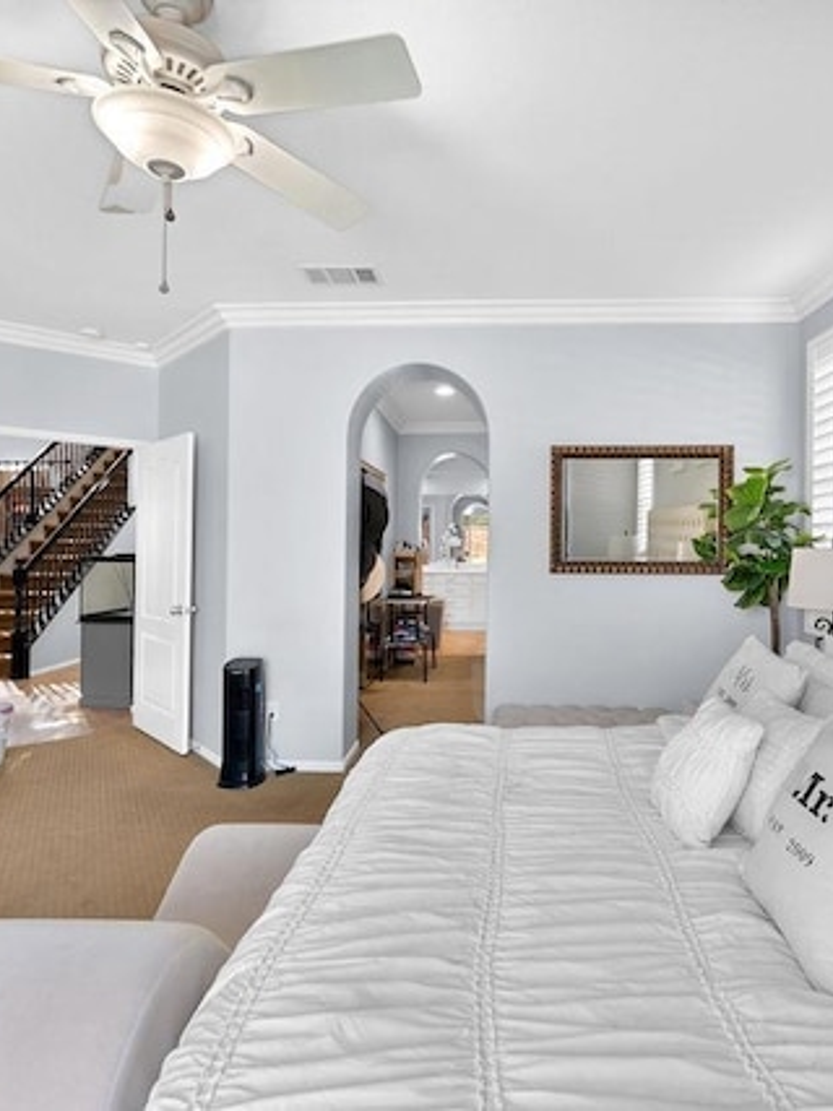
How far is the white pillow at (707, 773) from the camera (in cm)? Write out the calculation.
Edge pixels: (735, 709), (672, 834)
Real size ≈ 32.5 cm
Size in pixels = √((735 - 672)² + (834 - 709)²) = 140 px
Focal length ≈ 690 px
Distance from the camera = focal length × real size / size in pixels = 690 × 32.5 / 140 = 160.2 cm
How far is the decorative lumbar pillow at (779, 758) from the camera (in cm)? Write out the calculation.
Edge pixels: (806, 714), (734, 831)
Real size ≈ 31.2 cm
Size in pixels = √((806 - 734)² + (831 - 714)²) = 137 px
Distance from the camera = focal length × real size / size in pixels = 690 × 31.2 / 137 = 157.1 cm
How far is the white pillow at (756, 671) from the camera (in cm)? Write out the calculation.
Edge pixels: (708, 688), (804, 688)
Real size ≈ 31.1 cm
Size in pixels = 804 - 708 = 96 px
Distance from the camera = focal length × real size / size in pixels = 690 × 31.1 / 96 = 223.5 cm
